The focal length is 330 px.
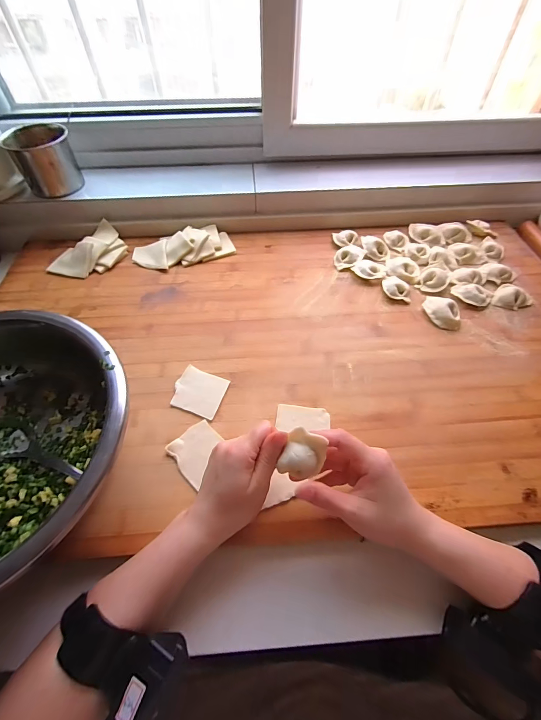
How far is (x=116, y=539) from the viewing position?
319mm

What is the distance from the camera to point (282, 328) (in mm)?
451

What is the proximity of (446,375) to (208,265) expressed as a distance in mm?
384

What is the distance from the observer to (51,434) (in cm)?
36.9

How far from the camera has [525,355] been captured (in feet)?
1.392

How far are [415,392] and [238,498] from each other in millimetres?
245

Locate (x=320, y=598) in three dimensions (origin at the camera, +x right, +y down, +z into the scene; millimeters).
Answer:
(46, 216, 299)

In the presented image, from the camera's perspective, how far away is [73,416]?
1.258 feet

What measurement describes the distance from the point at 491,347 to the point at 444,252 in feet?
0.588

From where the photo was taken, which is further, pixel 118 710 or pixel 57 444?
pixel 57 444

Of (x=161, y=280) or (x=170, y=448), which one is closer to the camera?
(x=170, y=448)

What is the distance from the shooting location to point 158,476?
1.134ft

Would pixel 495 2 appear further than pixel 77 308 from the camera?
Yes

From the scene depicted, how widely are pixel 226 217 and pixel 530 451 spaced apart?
556 mm

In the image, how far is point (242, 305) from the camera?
47.8 cm

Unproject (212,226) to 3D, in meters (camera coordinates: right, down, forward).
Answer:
(-0.101, -0.233, 0.573)

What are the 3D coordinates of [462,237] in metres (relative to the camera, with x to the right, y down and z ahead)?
(0.329, -0.211, 0.564)

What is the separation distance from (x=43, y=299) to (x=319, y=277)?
0.424 meters

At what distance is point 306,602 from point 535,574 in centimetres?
18.6

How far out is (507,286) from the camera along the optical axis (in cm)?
48.2

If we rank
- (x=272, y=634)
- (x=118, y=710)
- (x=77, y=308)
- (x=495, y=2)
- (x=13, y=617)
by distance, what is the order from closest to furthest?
(x=118, y=710)
(x=272, y=634)
(x=13, y=617)
(x=77, y=308)
(x=495, y=2)

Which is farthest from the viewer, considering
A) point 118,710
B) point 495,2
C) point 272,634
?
point 495,2

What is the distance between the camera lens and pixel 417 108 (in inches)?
28.19
